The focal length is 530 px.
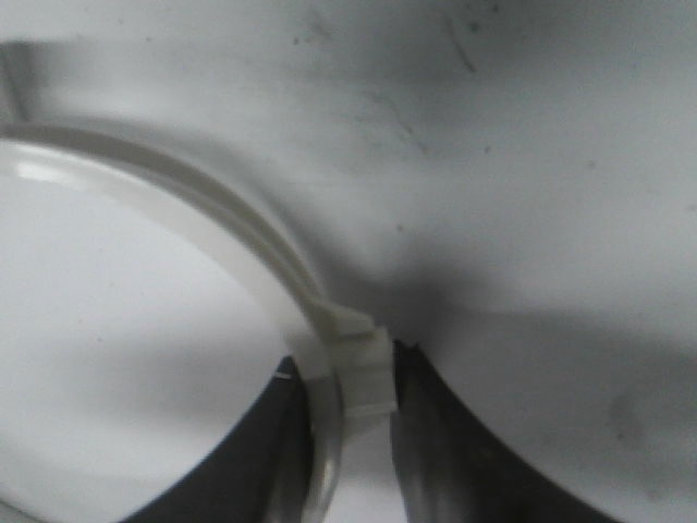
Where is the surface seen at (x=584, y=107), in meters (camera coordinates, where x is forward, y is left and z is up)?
(0.114, -0.050, 0.030)

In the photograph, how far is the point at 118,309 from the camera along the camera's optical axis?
131 millimetres

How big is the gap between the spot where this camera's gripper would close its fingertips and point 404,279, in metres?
0.029

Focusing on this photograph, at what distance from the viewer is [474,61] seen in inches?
4.42

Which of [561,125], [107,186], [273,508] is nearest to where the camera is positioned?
[273,508]

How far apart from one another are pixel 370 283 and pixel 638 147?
65 mm

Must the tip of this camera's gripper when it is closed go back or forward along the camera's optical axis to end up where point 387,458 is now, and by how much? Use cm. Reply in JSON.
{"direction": "forward", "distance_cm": 2.3}

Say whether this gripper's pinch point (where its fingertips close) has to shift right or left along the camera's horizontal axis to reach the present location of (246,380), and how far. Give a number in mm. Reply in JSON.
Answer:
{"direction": "left", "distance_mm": 28}

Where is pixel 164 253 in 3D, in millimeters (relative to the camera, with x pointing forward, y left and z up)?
(126, 42, -1)

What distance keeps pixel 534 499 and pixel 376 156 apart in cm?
7.5

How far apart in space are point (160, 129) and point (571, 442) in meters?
0.124

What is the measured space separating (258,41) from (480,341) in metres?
0.084

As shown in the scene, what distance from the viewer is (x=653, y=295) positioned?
0.408 feet

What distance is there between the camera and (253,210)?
0.115 meters

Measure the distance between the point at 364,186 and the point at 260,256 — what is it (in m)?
0.034

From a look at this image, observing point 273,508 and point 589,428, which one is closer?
point 273,508

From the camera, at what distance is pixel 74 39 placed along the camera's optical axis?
0.113m

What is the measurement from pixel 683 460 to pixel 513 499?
9.9 cm

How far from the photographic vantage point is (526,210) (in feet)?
0.394

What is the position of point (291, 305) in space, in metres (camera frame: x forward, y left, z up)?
(0.100, 0.010, -0.011)

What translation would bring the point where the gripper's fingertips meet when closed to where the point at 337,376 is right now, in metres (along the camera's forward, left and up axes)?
(-0.010, 0.005, 0.007)

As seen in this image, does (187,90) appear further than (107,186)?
Yes

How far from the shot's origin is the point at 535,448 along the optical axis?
137 millimetres

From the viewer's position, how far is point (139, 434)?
0.459ft

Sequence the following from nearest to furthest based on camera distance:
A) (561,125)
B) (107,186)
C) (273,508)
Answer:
(273,508) < (107,186) < (561,125)

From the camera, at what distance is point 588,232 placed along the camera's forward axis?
12.1 centimetres
